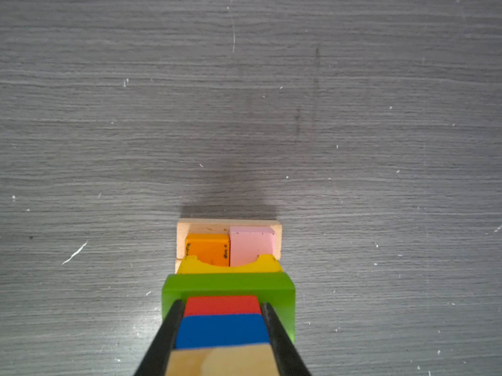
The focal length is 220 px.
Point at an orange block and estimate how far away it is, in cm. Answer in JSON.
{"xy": [207, 250], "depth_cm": 14.1}
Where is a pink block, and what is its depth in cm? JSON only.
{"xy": [251, 244], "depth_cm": 14.1}
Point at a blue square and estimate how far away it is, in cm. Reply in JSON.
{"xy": [222, 329], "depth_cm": 7.5}
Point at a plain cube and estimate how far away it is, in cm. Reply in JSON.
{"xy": [220, 363], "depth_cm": 6.4}
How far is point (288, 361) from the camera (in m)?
0.063
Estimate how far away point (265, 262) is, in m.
0.125
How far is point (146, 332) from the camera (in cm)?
17.3
